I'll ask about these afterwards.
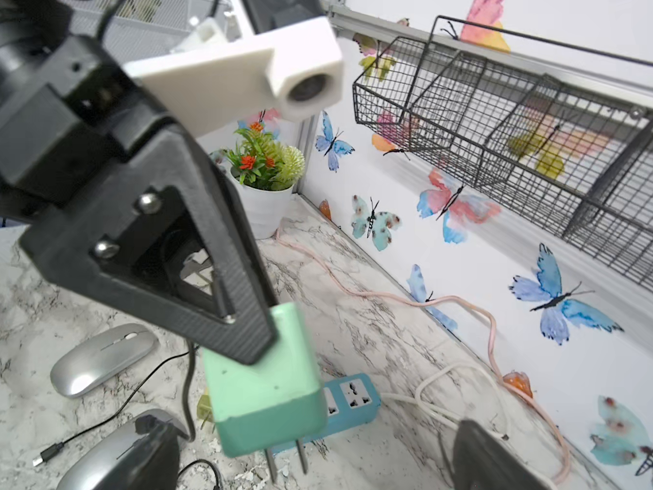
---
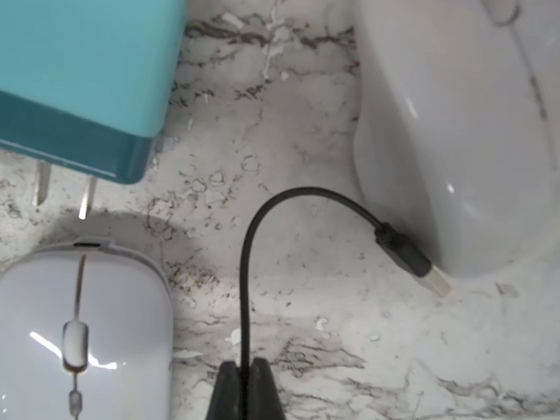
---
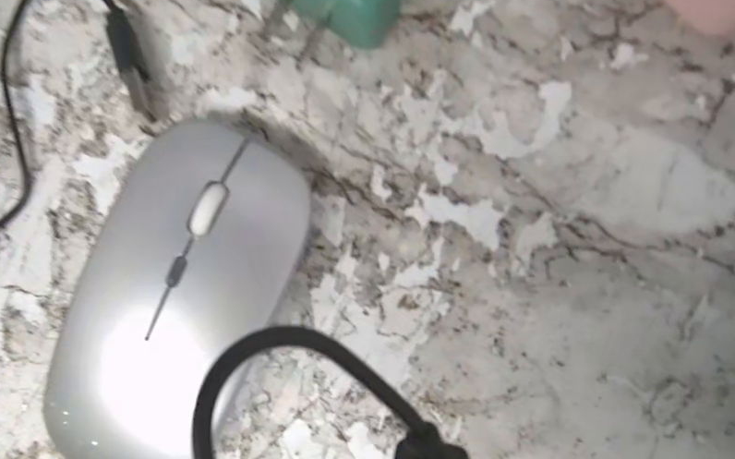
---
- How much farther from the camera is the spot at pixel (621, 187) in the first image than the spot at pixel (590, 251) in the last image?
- 227 millimeters
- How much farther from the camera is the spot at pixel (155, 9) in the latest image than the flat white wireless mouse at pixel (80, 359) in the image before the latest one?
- 107 millimeters
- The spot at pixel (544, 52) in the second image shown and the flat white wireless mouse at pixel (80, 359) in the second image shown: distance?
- roughly 150 millimeters
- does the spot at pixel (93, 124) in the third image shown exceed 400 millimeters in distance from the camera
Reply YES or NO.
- NO
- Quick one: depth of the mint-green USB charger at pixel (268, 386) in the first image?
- roughly 111 millimeters
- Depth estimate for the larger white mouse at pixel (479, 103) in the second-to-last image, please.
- roughly 86 millimeters
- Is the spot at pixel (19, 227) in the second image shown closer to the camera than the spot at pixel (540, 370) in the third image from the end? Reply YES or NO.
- YES
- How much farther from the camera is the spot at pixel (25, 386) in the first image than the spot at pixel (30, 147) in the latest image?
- 142 millimeters
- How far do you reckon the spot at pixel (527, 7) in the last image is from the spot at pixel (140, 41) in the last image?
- roughly 114 millimeters
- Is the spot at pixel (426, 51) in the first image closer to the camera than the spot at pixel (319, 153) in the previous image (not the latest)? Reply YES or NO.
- NO
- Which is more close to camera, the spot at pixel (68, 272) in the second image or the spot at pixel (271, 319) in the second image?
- the spot at pixel (68, 272) in the second image
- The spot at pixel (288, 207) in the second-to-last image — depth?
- roughly 115 millimeters
